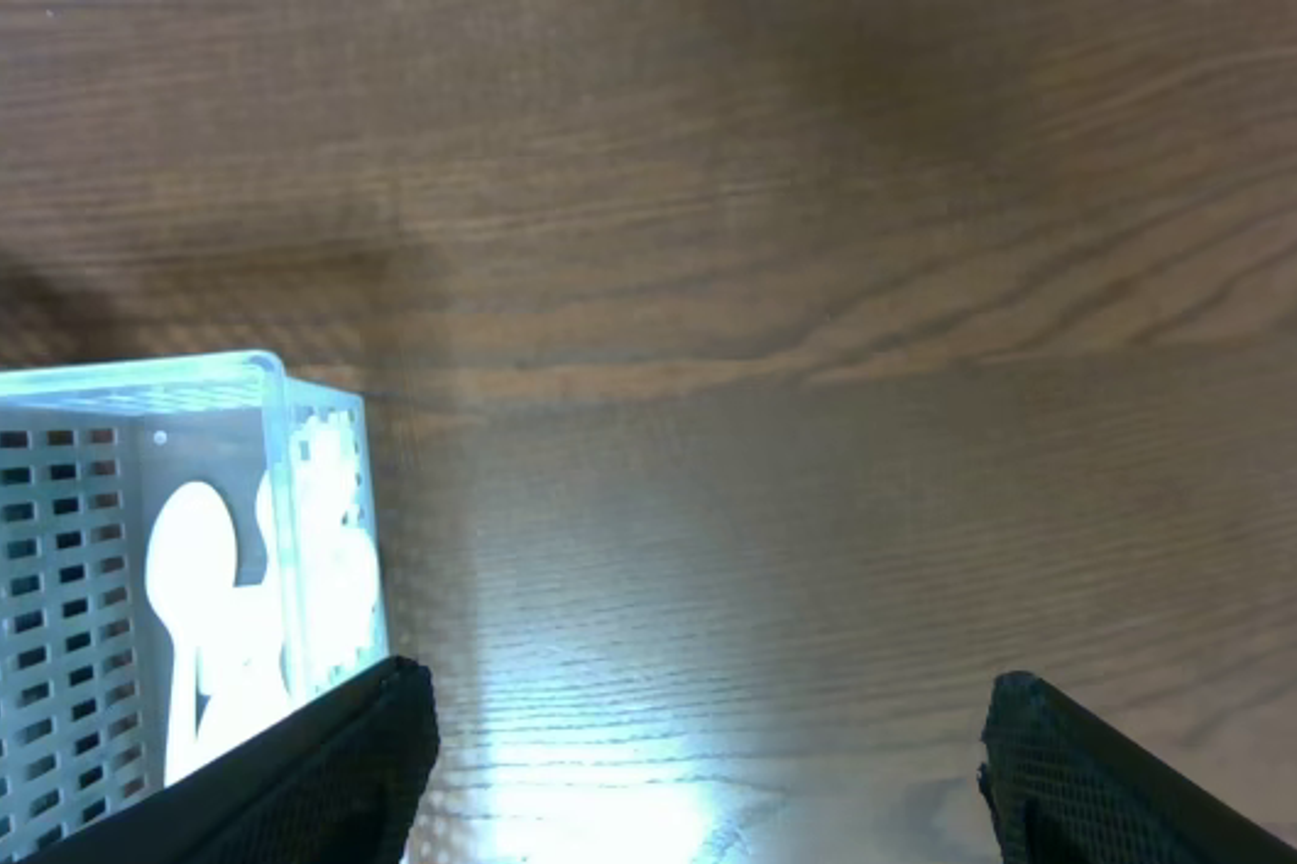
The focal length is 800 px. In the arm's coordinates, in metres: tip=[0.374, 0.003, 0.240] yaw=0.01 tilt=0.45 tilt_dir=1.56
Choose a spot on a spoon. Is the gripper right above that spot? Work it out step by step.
Spoon: at (192, 551)
Where the gripper would land: (701, 528)
Error right in the image ≈ -0.220 m
Error up in the image ≈ -0.011 m
Image right, in the arm's axes = (cos(yaw), sin(yaw)) = (cos(0.01), sin(0.01)) = (1.000, 0.010)
Image up, in the arm's axes = (-sin(yaw), cos(yaw)) = (-0.010, 1.000)
Move = error right * image right + error up * image up = -0.220 * (1.000, 0.010) + (-0.011) * (-0.010, 1.000) = (-0.220, -0.013) m
New position = tip + move = (0.374, 0.003) + (-0.220, -0.013) = (0.154, -0.010) m
Length of the move = sqrt((-0.220)^2 + (-0.013)^2) = 0.220 m
Lined up (within 0.02 m)? 0.220 >= 0.02, so no
